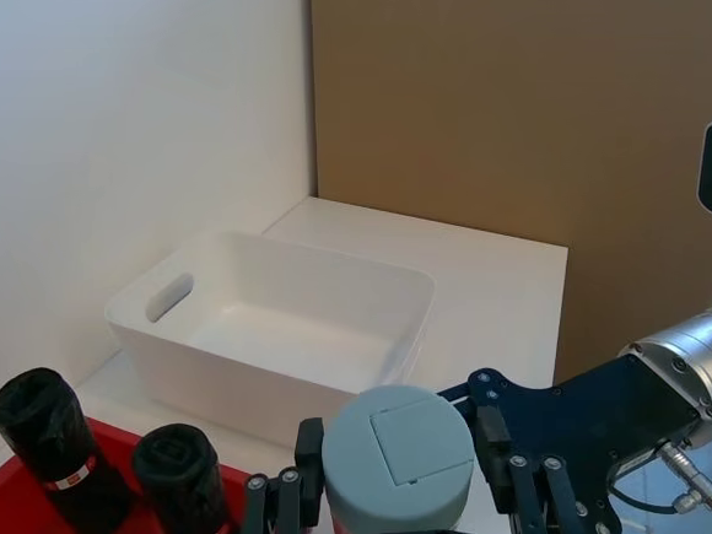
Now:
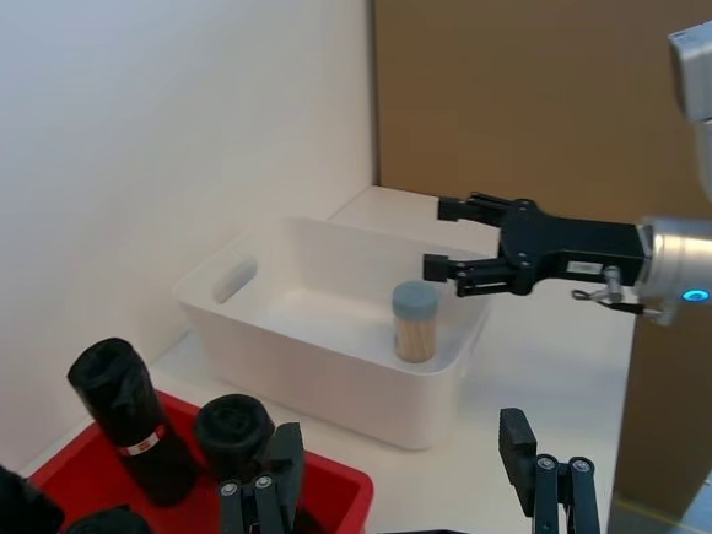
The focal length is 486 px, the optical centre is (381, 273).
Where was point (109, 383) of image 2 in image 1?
[36, 417]
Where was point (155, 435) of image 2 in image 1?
[85, 467]
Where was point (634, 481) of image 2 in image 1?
hidden
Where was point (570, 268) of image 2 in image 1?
moved
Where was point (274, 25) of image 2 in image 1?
[209, 36]
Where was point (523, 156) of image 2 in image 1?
[456, 172]
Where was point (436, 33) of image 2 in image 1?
[373, 50]
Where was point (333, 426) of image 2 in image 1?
[273, 445]
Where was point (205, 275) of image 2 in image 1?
[138, 294]
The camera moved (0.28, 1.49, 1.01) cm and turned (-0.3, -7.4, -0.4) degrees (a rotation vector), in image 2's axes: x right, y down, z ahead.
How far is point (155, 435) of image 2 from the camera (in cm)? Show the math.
Same point in image 1: (85, 467)
Lens distortion: small
Corrected for the turn = (85, 467) rotated by (0.3, 7.4, 0.4) degrees = (164, 450)
Disparity in y = 450 - 435 = 15 px
Pixels from centre = 450 - 273 = 177 px
Depth = (focal length * move down - pixels from centre * move ahead) / disparity = (486 * 1.49 - 177 * 1.01) / 15 = (724.14 - 178.77) / 15 = 545.37 / 15 = 36.4 cm
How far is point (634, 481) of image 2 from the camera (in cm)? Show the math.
Same point in image 1: hidden, so can't triangulate
Depth by eye: about 104.6 cm
